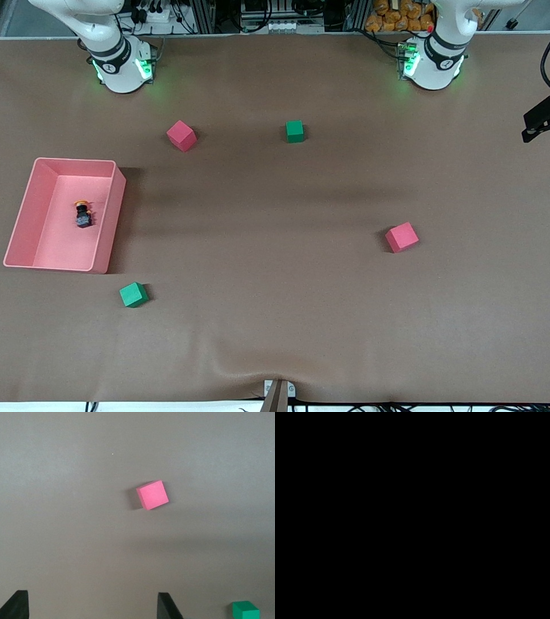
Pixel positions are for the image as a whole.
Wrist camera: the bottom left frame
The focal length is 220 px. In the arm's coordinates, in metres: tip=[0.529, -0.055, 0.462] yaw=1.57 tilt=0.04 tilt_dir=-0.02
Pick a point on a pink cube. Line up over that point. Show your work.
Pink cube: at (153, 494)
Spot straight below the gripper: (103, 522)
Gap right in the picture ≈ 0.128 m
Gap up in the picture ≈ 0.079 m
Picture right, in the arm's axes = (cos(yaw), sin(yaw)) = (cos(1.57), sin(1.57)) = (0.001, 1.000)
Picture up, in the arm's axes = (-sin(yaw), cos(yaw)) = (-1.000, 0.001)
Move = gap right · picture right + gap up · picture up = 0.128 · (0.001, 1.000) + 0.079 · (-1.000, 0.001) = (-0.079, 0.128) m
Target = tip + move = (0.529, -0.055) + (-0.079, 0.128) = (0.450, 0.073) m
Length of the move = √((-0.079)² + 0.128²) = 0.150 m
Lined up to begin with (within 0.02 m)? 0.150 ≥ 0.02, so no
